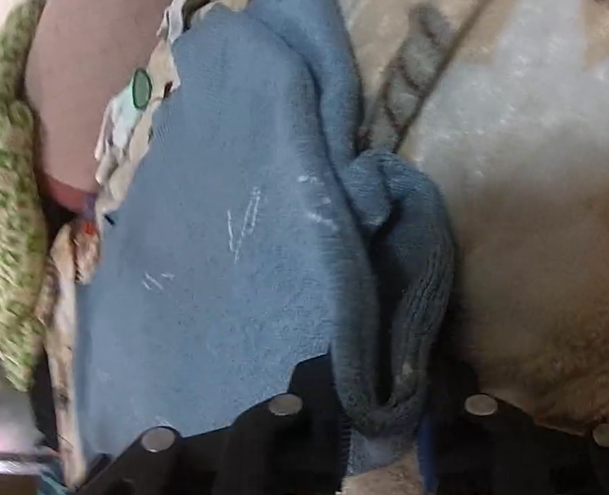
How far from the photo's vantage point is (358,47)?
17.4 cm

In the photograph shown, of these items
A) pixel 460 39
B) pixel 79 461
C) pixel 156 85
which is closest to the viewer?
pixel 460 39

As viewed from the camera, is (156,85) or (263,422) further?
(156,85)

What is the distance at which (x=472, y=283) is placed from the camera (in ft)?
0.388

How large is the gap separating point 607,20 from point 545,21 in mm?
23

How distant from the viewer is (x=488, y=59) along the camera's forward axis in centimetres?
11.8

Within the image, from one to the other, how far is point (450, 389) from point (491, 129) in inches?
3.11

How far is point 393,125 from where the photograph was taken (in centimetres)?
14.7

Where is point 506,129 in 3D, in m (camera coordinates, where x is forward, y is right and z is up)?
(0.112, 0.060, 0.035)

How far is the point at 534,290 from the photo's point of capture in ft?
0.333

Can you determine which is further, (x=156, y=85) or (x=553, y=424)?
(x=156, y=85)

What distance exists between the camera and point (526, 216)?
10.5 centimetres

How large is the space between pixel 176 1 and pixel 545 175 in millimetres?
388

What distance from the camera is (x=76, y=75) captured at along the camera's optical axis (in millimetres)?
488

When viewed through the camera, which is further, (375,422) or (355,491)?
(355,491)

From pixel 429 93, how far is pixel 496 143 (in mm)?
36

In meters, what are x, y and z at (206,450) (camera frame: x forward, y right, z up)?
(0.079, -0.022, -0.042)

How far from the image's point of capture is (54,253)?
2.258ft

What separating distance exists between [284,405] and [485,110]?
10.4 centimetres

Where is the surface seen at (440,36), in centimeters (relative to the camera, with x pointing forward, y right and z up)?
(13.4, 4.8, 7.7)

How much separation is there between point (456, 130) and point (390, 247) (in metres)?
0.044

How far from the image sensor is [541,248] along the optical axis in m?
0.101

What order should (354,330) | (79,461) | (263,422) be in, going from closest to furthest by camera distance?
1. (263,422)
2. (354,330)
3. (79,461)
